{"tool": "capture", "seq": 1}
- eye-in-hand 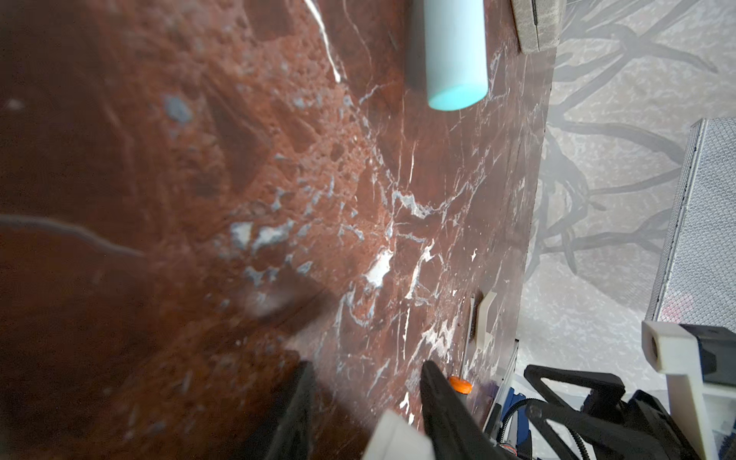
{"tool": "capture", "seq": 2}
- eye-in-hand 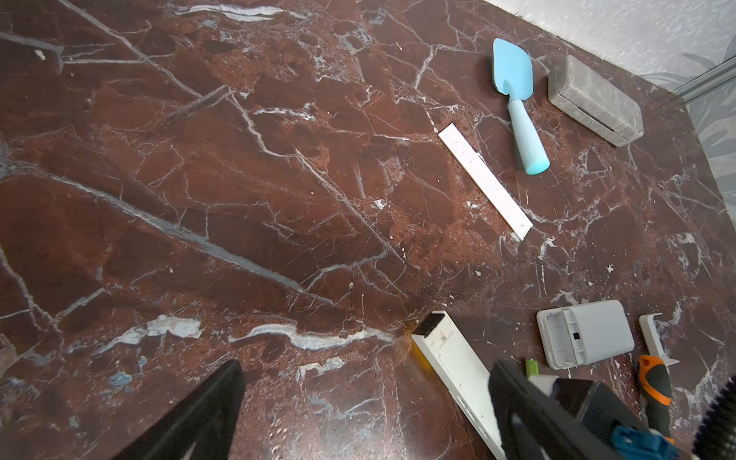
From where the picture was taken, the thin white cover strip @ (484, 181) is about 30.4 centimeters away.
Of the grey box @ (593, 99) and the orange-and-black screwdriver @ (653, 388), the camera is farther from the grey box.
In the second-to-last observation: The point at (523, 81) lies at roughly 31.7 centimeters from the camera.
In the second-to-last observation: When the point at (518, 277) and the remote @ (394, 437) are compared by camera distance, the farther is the point at (518, 277).
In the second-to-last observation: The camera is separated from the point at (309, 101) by 8.2 centimeters.
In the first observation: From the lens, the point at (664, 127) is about 46.4 centimeters away.
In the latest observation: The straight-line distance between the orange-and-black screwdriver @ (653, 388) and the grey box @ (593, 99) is 35.4 centimeters.
